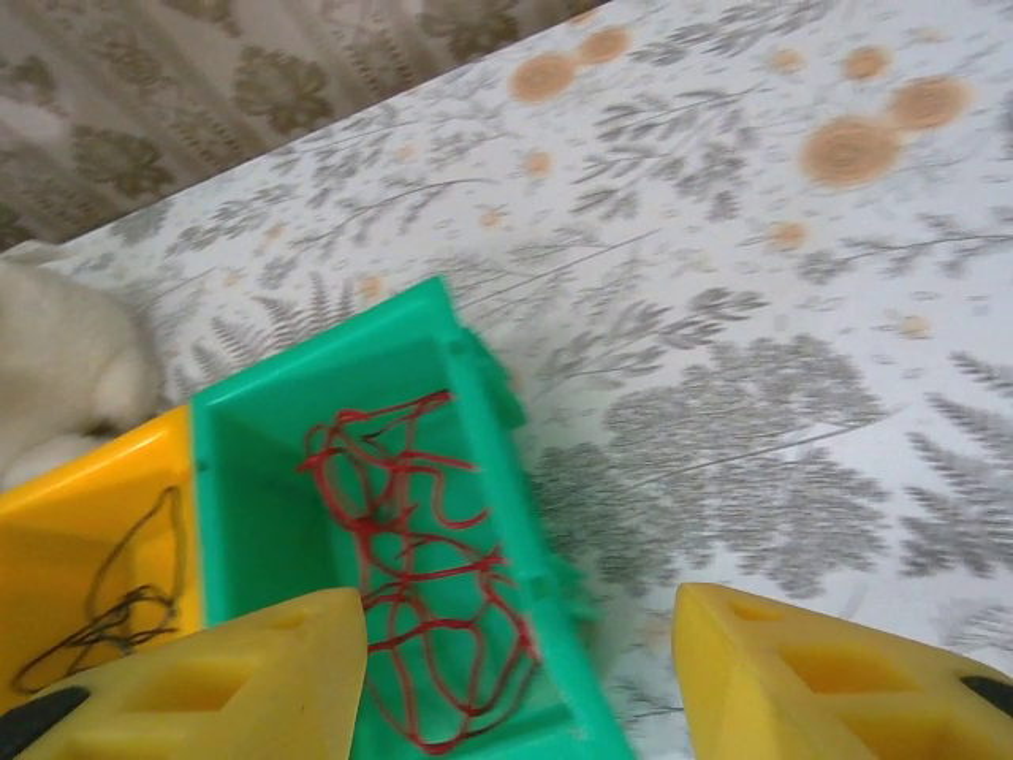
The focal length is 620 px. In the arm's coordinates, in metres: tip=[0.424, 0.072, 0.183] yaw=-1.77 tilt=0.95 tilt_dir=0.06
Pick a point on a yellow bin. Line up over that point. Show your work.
Yellow bin: at (95, 507)
Where the gripper would land: (661, 656)
Gap right in the image ≈ -0.245 m
Gap up in the image ≈ 0.067 m
Image right, in the arm's axes = (cos(yaw), sin(yaw)) = (cos(-1.77), sin(-1.77)) = (-0.198, -0.980)
Image up, in the arm's axes = (-sin(yaw), cos(yaw)) = (0.980, -0.198)
Move = gap right * image right + gap up * image up = -0.245 * (-0.198, -0.980) + 0.067 * (0.980, -0.198) = (0.114, 0.227) m
New position = tip + move = (0.424, 0.072) + (0.114, 0.227) = (0.538, 0.299) m
Length of the move = sqrt(0.114^2 + 0.227^2) = 0.254 m
Lined up already (within 0.02 m)? 0.254 >= 0.02, so no
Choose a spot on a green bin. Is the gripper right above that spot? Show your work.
Green bin: at (254, 523)
Where the gripper would land: (661, 656)
Gap right in the image ≈ -0.150 m
Gap up in the image ≈ 0.051 m
Image right, in the arm's axes = (cos(yaw), sin(yaw)) = (cos(-1.77), sin(-1.77)) = (-0.198, -0.980)
Image up, in the arm's axes = (-sin(yaw), cos(yaw)) = (0.980, -0.198)
Move = gap right * image right + gap up * image up = -0.150 * (-0.198, -0.980) + 0.051 * (0.980, -0.198) = (0.080, 0.137) m
New position = tip + move = (0.424, 0.072) + (0.080, 0.137) = (0.504, 0.209) m
Length of the move = sqrt(0.080^2 + 0.137^2) = 0.159 m
Lined up (within 0.02 m)? 0.159 >= 0.02, so no
